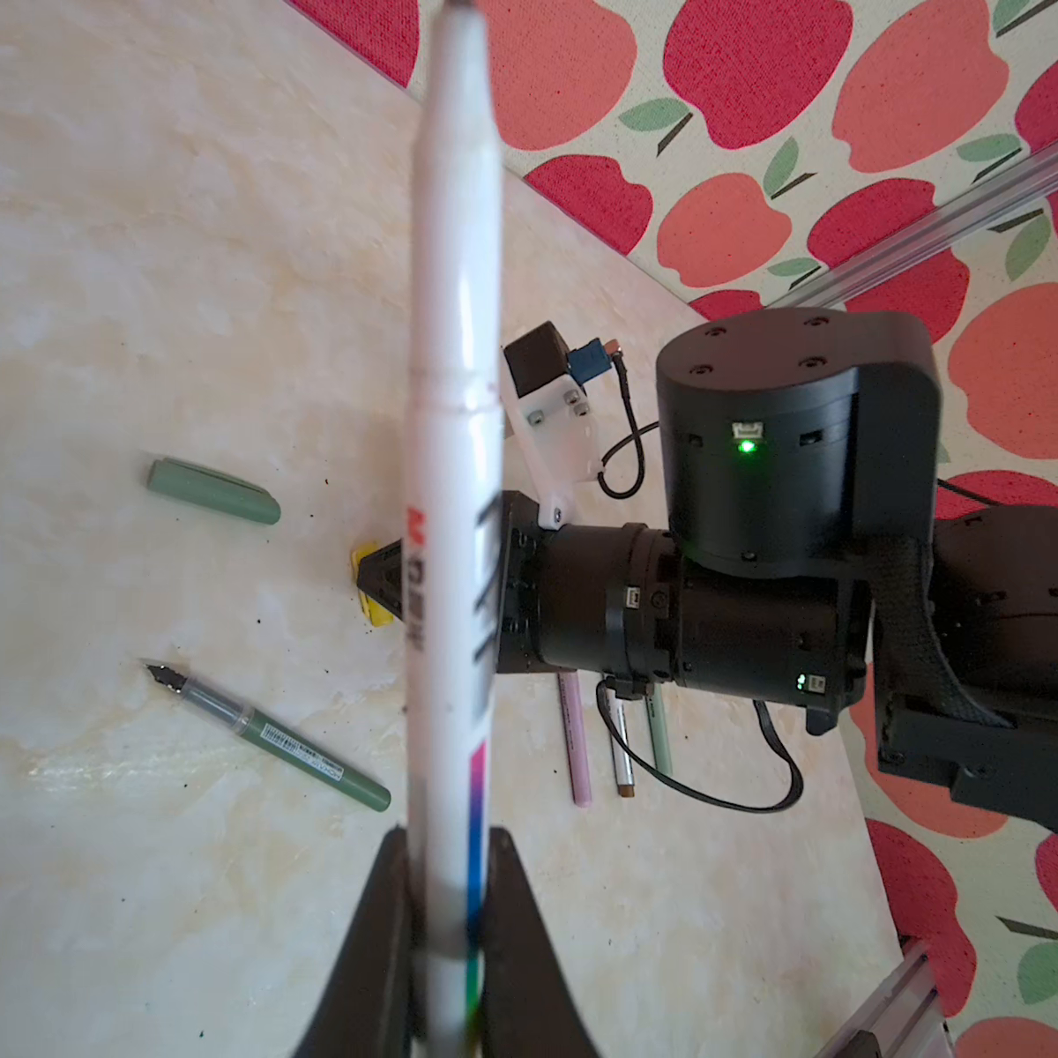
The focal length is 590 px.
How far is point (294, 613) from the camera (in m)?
0.28
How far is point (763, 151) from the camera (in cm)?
62.7
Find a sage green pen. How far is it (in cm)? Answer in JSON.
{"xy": [248, 721], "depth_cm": 24.5}
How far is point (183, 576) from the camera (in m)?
0.26
